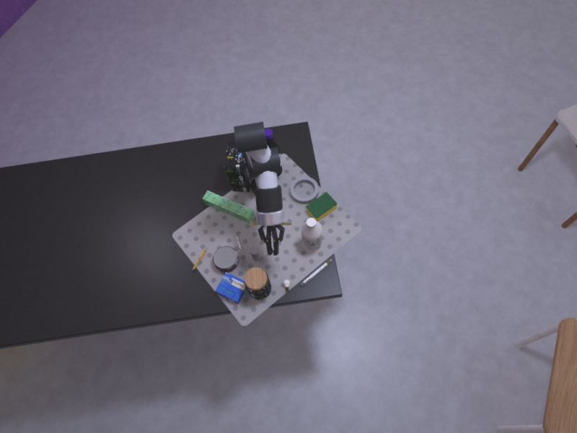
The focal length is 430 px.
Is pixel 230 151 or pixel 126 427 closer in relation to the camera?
pixel 230 151

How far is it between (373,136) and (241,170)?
1346 millimetres

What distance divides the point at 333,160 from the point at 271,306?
1.315 metres

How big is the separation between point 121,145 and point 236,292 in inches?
66.48

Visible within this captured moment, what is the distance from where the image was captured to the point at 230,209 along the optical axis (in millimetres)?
1497

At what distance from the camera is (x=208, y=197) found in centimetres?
152.5

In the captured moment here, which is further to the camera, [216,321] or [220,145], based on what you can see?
[216,321]

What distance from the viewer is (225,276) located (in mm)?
1403

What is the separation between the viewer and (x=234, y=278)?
1398 mm

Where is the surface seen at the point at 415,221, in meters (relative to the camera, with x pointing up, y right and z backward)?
(-0.029, 0.677, -2.297)

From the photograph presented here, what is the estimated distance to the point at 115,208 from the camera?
1577mm

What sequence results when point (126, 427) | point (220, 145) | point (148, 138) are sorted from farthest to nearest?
point (148, 138)
point (126, 427)
point (220, 145)

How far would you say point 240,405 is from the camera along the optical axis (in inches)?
76.67

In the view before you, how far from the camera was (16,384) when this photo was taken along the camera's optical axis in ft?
6.733

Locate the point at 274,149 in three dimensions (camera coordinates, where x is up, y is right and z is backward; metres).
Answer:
(0.184, -0.038, -1.171)

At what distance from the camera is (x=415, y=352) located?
2000 millimetres

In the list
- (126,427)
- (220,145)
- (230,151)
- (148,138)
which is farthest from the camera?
(148,138)

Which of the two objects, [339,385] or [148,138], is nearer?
[339,385]

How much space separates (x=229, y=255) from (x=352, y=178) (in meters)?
1.210

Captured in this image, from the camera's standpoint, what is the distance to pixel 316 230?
1338 mm

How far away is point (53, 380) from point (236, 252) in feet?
4.298

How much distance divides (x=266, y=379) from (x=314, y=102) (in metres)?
1.667

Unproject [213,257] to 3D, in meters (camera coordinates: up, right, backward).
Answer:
(-0.138, -0.251, -1.428)
